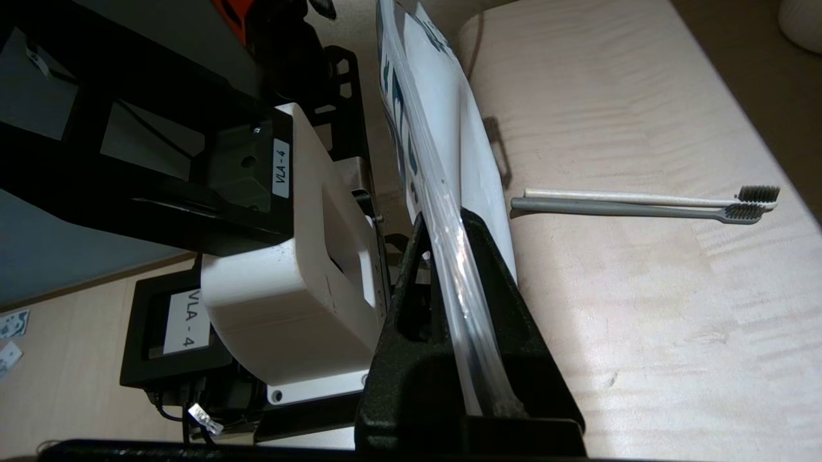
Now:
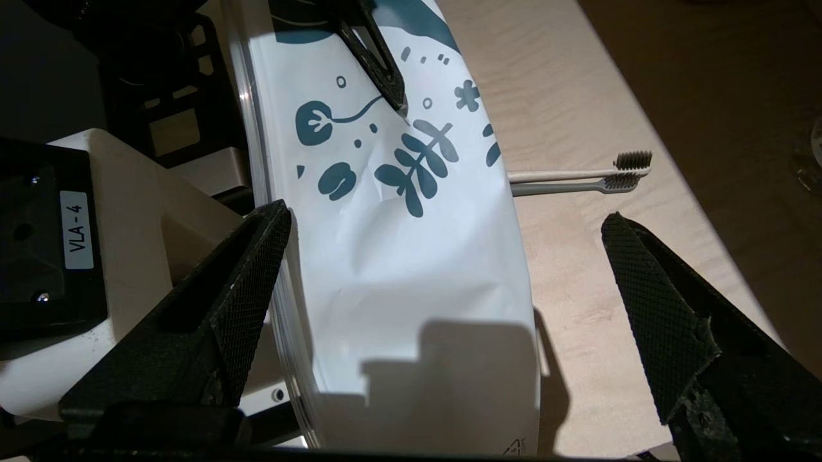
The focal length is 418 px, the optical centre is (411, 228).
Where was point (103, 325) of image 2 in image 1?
[289, 241]
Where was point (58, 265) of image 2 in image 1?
[267, 189]
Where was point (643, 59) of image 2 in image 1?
[771, 105]
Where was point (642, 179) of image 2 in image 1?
[767, 214]
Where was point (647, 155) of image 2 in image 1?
[774, 190]
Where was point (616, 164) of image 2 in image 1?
[739, 197]
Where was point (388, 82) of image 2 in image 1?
moved
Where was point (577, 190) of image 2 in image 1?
[694, 217]
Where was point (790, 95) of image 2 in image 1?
out of view
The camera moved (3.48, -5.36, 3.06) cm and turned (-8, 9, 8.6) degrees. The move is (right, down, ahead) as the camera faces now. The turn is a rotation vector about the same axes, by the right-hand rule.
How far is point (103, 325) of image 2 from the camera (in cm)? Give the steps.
In image 1: (289, 241)
Lens distortion: small
With the camera's turn undone = (289, 241) rotated by (8, -9, -8.6) degrees = (213, 206)
Disparity in y = 206 - 325 = -119 px
Pixels from centre = 206 - 228 = -22 px
Depth = (focal length · move down - pixels from centre · move ahead) / disparity = (418 · (-5.36) - (-22) · 3.06) / (-119) = (-2240.48 - (-67.32)) / (-119) = -2173.16 / (-119) = 18.3 cm
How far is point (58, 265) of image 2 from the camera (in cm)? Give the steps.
In image 1: (267, 189)
Lens distortion: small
With the camera's turn undone = (267, 189) rotated by (8, -9, -8.6) degrees = (176, 154)
Disparity in x = 176 - 58 = 118 px
Pixels from centre = 176 - 411 = -235 px
Depth = (focal length · move right - pixels from centre · move ahead) / disparity = (418 · 3.48 - (-235) · 3.06) / 118 = (1454.64 - (-719.1)) / 118 = 2173.74 / 118 = 18.4 cm
